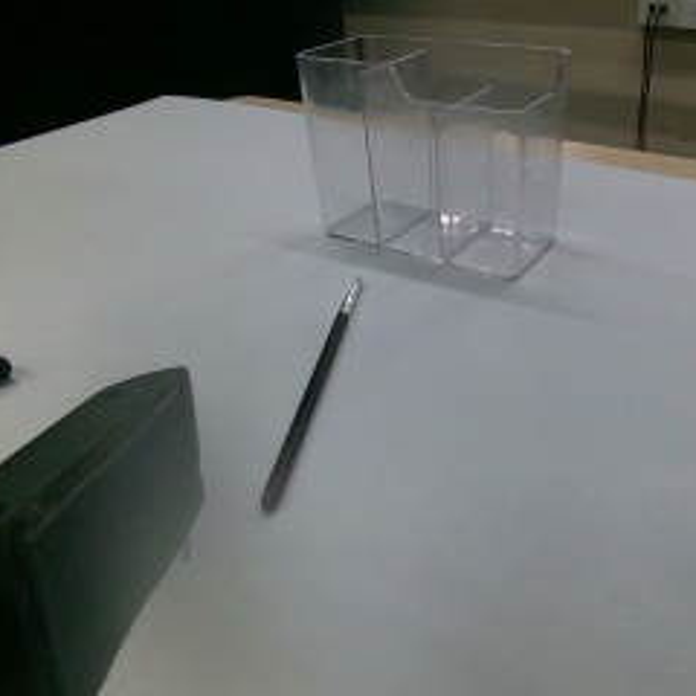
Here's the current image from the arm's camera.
Can you tell how far the pen @ (274, 485) is from the camera in millimeters? Don't use digits.
Answer:
two hundred thirteen millimetres
I'm about to grab the organizer. How wide is it in millimeters? Don't use digits.
Answer:
one hundred thirty-three millimetres
What's the camera's distance to the organizer in millimeters? Don't use digits.
Answer:
two hundred eighty-nine millimetres
